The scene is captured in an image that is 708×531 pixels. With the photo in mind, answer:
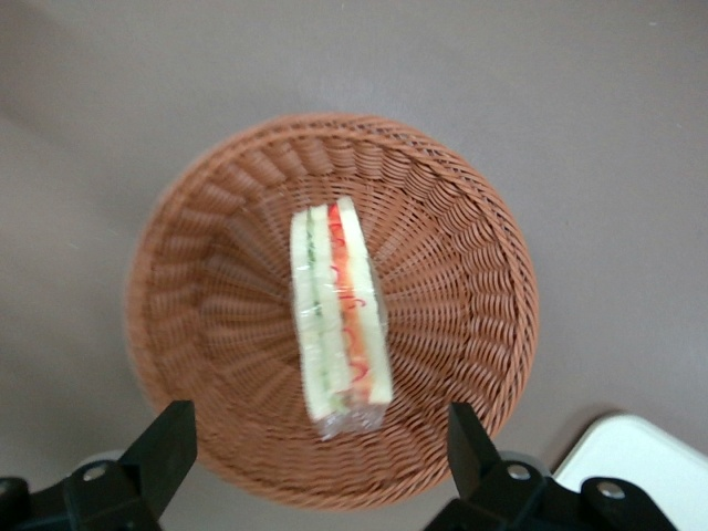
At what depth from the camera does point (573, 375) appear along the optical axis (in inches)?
14.52

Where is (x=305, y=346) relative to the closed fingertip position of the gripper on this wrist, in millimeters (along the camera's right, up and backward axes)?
(-17, 9, -85)

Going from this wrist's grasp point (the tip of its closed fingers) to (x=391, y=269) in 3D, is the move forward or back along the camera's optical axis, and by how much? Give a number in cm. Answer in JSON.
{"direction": "forward", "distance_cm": 16.9}

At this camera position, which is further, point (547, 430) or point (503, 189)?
point (547, 430)

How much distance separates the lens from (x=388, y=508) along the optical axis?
389mm

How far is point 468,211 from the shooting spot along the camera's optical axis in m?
0.300

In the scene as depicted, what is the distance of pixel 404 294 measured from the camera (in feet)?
1.105

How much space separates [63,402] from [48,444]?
0.043 metres

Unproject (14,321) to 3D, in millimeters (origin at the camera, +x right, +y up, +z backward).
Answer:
(-286, -42, -357)

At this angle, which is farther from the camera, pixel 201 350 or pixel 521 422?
pixel 521 422

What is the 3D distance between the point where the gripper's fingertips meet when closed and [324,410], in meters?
0.073

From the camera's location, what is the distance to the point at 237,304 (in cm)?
34.2

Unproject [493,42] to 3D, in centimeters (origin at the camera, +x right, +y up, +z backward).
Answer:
(10.4, 17.4, -32.4)

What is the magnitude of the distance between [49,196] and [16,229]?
0.040m

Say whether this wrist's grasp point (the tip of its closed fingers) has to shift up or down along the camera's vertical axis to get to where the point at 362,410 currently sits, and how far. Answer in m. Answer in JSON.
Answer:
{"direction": "down", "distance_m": 0.025}

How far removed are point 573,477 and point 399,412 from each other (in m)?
0.174

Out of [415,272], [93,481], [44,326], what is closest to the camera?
[93,481]

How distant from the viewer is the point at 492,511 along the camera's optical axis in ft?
0.284

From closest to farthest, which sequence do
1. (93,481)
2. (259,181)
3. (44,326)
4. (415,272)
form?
(93,481) → (259,181) → (415,272) → (44,326)

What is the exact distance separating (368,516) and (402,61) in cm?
39.0

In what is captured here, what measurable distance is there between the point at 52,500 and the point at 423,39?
1.122 ft

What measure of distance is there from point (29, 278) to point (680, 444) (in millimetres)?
576

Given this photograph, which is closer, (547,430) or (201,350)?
(201,350)

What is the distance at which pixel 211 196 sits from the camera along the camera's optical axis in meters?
0.302

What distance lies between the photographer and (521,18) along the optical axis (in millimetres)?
321

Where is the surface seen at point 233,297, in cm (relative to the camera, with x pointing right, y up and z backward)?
(-9.8, -2.1, -34.1)

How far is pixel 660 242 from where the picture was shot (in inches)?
13.79
